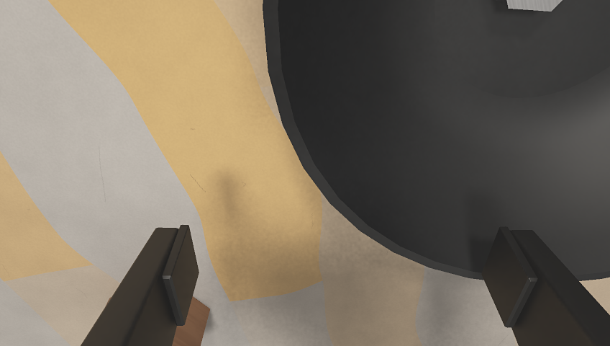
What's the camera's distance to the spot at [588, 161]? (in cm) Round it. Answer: approx. 13 centimeters
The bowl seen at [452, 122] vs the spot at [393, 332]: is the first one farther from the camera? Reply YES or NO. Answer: NO
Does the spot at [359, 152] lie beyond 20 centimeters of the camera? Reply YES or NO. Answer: NO
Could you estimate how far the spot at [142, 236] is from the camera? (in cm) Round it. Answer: approx. 18 centimeters
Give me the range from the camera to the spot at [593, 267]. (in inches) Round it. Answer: approx. 5 inches
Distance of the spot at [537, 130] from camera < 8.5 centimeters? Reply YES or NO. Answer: NO
